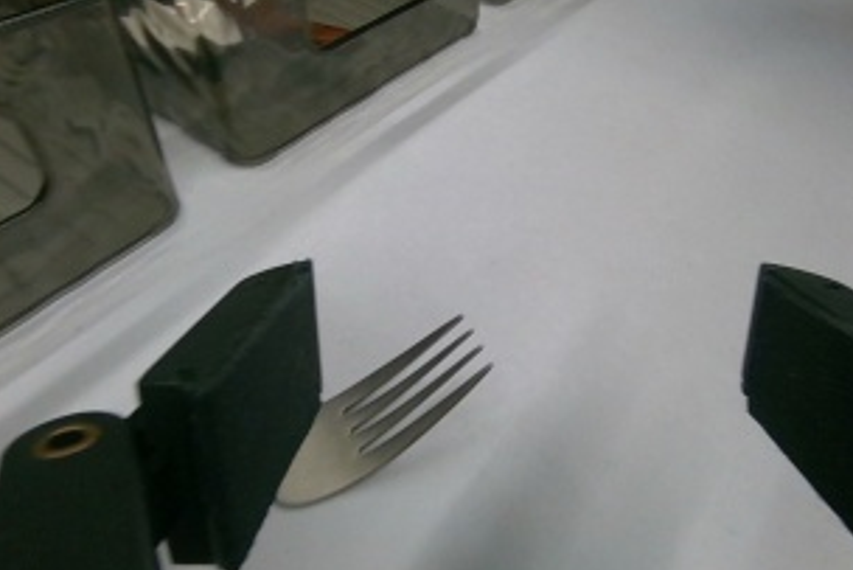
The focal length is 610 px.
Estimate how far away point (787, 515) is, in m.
0.15
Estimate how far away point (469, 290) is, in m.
0.19
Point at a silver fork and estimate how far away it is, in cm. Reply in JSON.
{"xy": [354, 445], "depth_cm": 15.2}
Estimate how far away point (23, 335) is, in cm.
16.3
